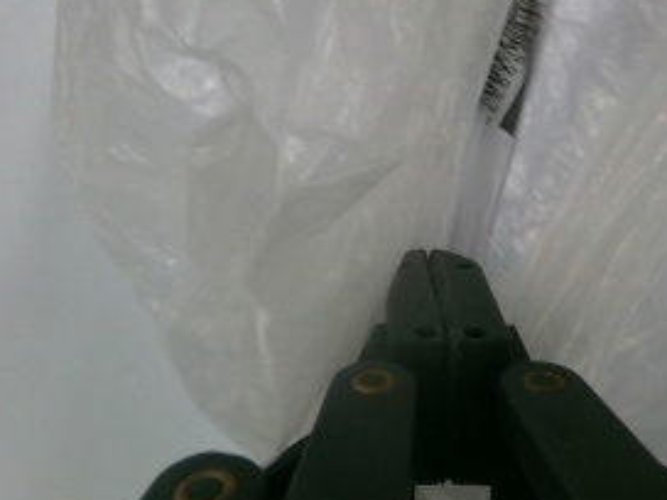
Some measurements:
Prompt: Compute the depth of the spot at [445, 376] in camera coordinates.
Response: It's about 7.7 centimetres away.

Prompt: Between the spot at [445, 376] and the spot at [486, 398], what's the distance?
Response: Close to 0.7 centimetres.

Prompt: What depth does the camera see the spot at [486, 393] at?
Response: About 7.6 centimetres from the camera.

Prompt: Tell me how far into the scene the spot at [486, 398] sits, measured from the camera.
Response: I'd estimate 7.6 centimetres.

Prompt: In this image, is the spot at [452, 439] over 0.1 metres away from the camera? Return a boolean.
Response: false

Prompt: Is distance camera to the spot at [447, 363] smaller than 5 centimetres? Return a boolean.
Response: false

